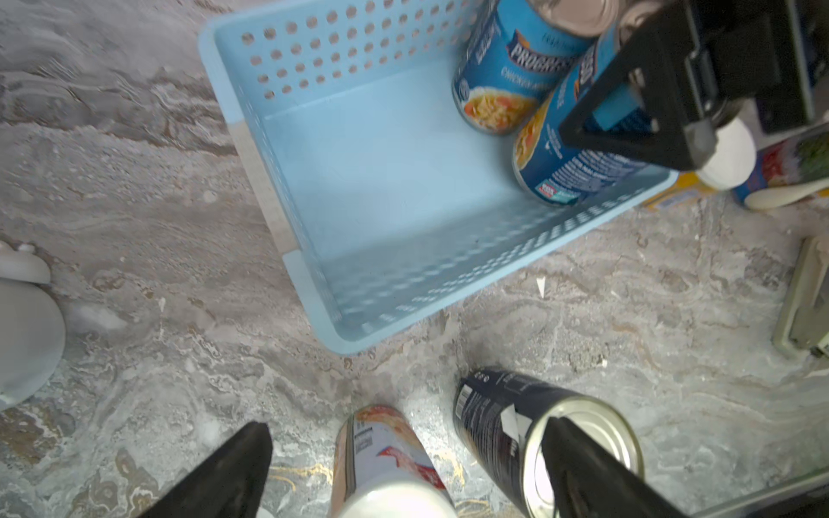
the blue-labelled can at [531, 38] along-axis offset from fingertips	0.175 meters
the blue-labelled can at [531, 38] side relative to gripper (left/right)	Right
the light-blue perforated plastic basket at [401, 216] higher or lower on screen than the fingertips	Higher
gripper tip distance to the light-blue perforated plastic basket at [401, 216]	0.190 meters
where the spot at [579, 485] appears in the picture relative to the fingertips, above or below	Below
